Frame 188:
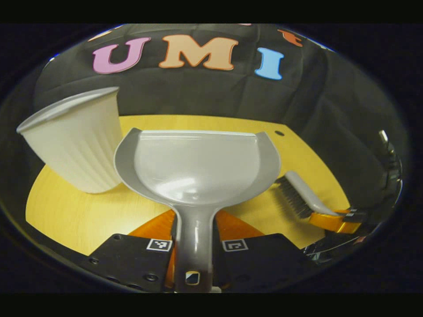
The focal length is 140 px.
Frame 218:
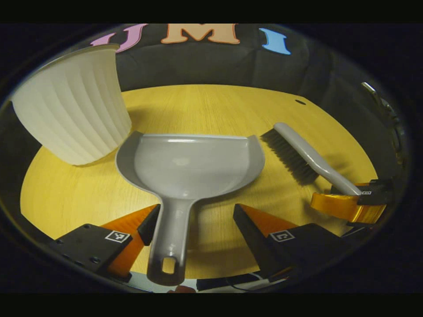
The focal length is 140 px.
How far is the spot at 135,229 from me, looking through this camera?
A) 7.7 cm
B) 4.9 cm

A) 7.7 cm

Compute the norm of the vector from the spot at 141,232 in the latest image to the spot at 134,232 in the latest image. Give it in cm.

0.6 cm

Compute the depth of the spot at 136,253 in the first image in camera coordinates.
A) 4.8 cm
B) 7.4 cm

A) 4.8 cm

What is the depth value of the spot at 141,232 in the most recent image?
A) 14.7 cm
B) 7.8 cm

B) 7.8 cm

